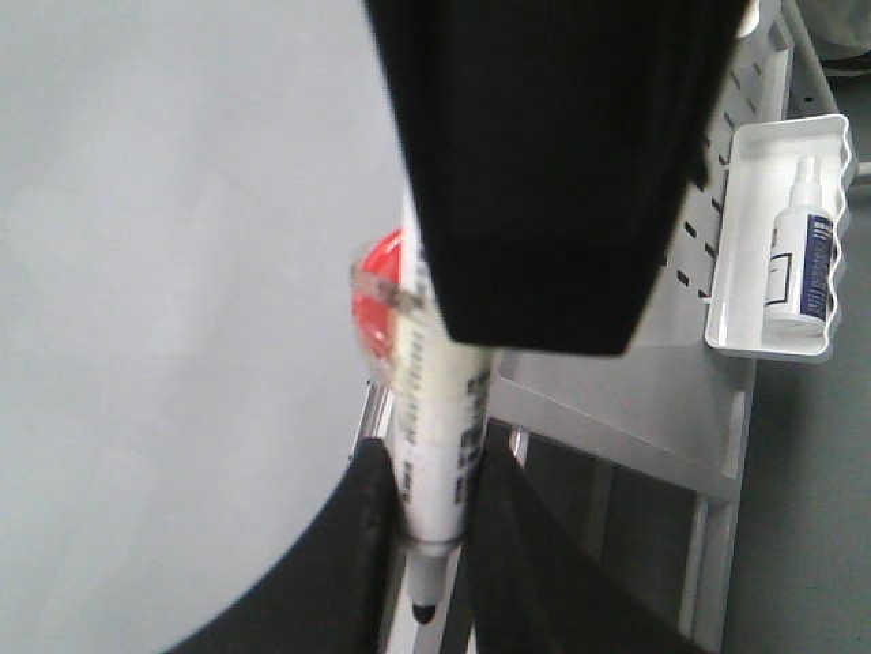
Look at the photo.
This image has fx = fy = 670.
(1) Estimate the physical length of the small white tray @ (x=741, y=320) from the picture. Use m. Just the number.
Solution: 0.195
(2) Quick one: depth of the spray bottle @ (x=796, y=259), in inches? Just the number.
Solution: 19.1
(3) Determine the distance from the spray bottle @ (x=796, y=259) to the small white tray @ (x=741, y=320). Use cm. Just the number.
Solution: 6.0
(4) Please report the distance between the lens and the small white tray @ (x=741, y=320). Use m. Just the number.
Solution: 0.516
